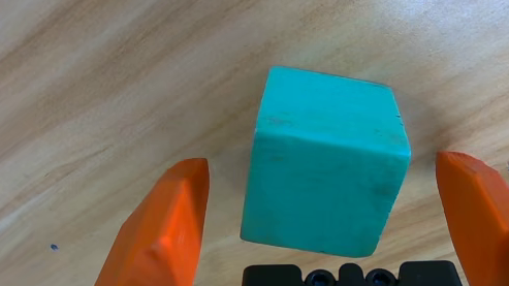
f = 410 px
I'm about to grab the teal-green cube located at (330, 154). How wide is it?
3.9 centimetres.
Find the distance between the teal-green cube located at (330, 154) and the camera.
10.2 centimetres.
